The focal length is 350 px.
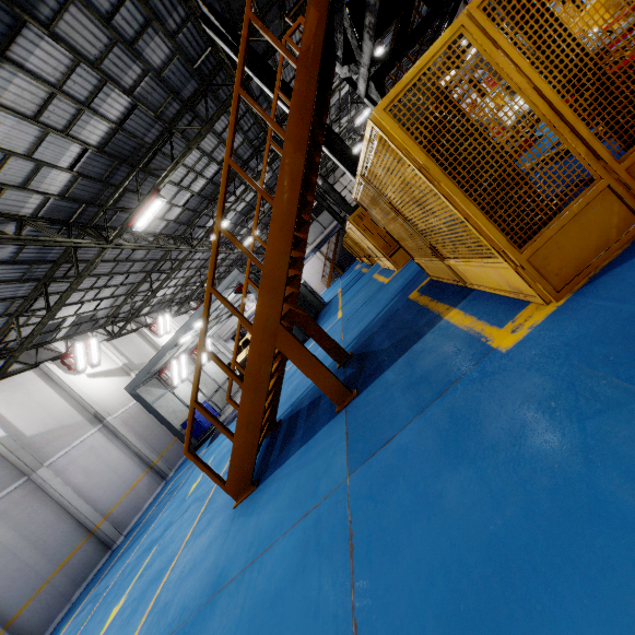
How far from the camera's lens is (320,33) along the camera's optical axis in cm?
444

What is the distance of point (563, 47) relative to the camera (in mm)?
2864

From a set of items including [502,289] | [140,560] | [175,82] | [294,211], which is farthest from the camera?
[175,82]

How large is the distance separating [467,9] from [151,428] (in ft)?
67.4

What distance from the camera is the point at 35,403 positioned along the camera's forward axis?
14.9 meters

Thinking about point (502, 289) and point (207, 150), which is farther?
point (207, 150)

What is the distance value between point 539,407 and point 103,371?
21.4m

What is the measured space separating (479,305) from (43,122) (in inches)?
428

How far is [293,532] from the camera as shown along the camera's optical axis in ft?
11.7

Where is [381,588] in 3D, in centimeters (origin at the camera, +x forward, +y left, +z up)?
(217, -40, -166)

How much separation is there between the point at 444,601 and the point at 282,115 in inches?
825

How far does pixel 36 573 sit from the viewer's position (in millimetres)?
10918

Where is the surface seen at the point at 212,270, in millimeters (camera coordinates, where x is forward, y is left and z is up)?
(5050, 1515, 683)

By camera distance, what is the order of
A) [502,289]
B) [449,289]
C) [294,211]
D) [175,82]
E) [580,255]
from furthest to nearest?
[175,82] → [449,289] → [294,211] → [502,289] → [580,255]

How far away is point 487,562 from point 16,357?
17.9 metres

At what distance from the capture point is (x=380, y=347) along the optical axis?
6.10 meters

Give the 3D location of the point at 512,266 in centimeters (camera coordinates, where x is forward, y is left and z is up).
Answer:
(304, -170, 45)

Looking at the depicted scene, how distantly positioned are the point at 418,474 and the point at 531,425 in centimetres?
93

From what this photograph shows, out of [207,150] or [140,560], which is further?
[207,150]

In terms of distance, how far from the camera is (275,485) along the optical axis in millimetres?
4954

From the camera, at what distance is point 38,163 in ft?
30.6

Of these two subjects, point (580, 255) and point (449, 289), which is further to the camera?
point (449, 289)

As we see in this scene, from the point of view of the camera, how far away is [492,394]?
2752 mm
